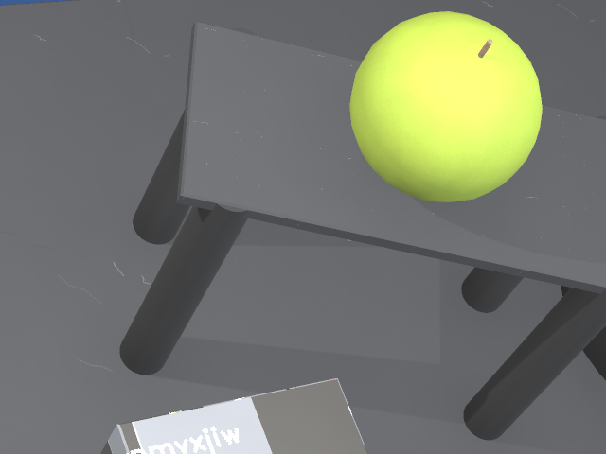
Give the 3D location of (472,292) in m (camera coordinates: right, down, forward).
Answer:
(0.091, 0.036, 1.003)

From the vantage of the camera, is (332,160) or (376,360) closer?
(332,160)

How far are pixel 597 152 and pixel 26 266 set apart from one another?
289mm

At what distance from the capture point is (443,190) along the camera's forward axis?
2.606 feet

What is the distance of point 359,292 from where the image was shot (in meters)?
0.990

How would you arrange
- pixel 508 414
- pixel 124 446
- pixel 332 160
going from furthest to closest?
pixel 508 414 > pixel 332 160 > pixel 124 446

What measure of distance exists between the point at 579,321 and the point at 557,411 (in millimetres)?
136

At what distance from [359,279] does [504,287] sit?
0.077m

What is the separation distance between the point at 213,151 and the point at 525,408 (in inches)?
9.28

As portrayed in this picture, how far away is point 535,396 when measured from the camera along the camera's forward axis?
929 mm

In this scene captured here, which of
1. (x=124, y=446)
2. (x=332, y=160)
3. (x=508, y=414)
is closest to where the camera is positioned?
(x=124, y=446)

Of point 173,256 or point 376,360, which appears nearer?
point 173,256

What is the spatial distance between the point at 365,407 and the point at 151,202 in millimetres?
152

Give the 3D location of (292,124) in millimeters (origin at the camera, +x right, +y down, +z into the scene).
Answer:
(-5, -46, 831)

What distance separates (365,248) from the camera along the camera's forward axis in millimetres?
1007

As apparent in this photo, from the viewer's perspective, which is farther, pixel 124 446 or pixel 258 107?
pixel 258 107

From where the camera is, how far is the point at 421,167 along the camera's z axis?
2.575 ft

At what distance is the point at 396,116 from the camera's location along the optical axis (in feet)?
2.559

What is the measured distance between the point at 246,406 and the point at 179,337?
167 mm

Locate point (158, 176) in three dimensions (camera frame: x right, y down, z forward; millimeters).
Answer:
(-72, -25, 925)

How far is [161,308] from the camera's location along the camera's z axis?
871 millimetres

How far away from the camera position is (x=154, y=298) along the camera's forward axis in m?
0.871

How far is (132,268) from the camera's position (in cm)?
95.2
